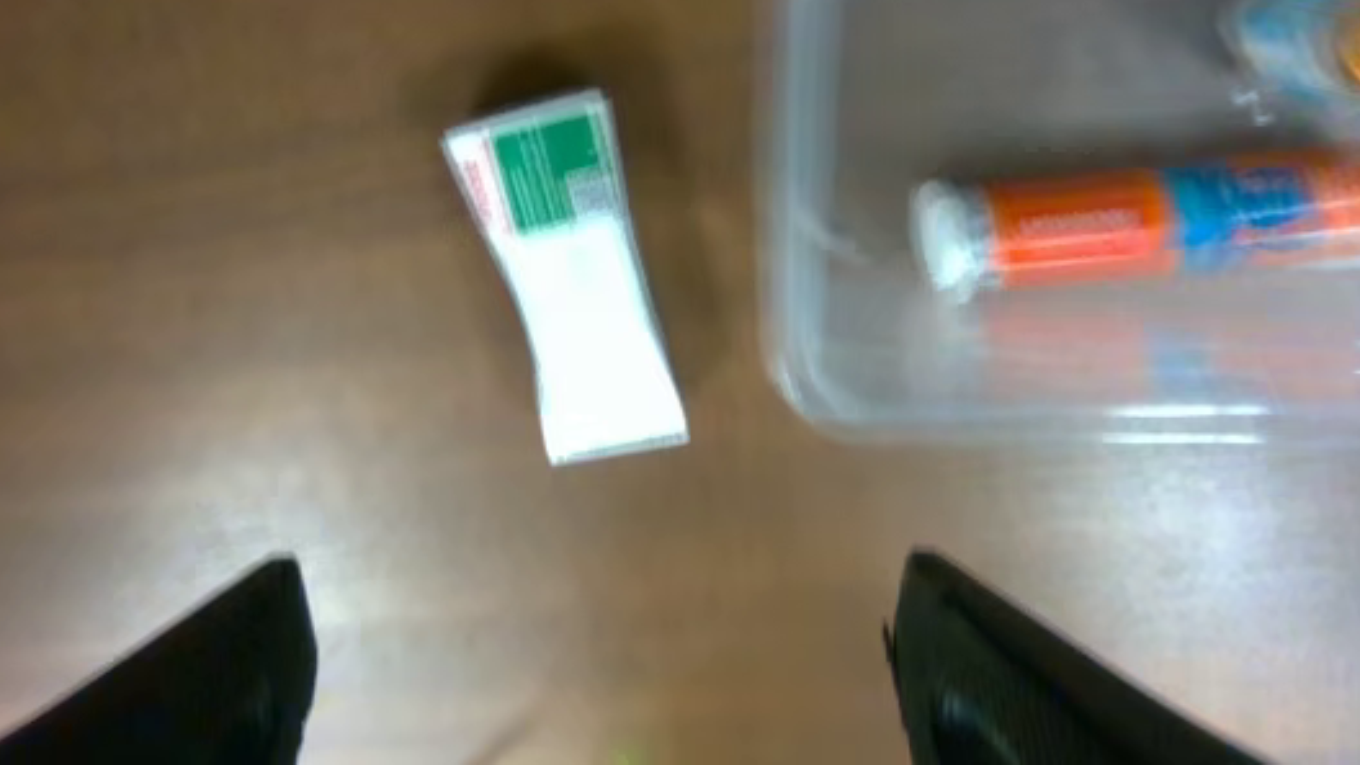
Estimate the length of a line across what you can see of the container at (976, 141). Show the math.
Real span ≈ 19.1 cm
Endpoints: (763, 141), (1358, 141)
Span in pixels = 1358 - 763 = 595 px
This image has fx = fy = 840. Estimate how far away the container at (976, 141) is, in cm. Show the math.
Distance = focal length * real span / span in pixels = 840 * 19.1 / 595 = 27.0 cm
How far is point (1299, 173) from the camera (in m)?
0.257
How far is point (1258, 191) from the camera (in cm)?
25.3
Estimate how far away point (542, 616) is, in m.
0.358
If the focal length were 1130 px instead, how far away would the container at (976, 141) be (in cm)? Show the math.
Distance = focal length * real span / span in pixels = 1130 * 19.1 / 595 = 36.3 cm
